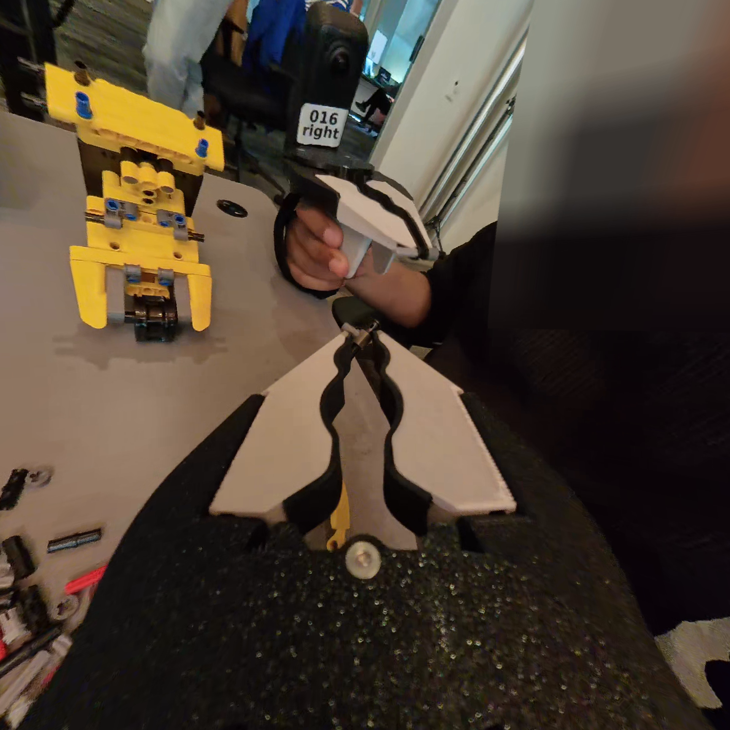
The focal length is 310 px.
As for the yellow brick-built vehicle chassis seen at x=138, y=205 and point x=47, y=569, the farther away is the yellow brick-built vehicle chassis seen at x=138, y=205.
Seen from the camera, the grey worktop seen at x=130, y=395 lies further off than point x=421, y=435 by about 9.5 cm.
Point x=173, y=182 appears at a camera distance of 16.8 cm.
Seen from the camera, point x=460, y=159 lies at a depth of 258.6 cm.
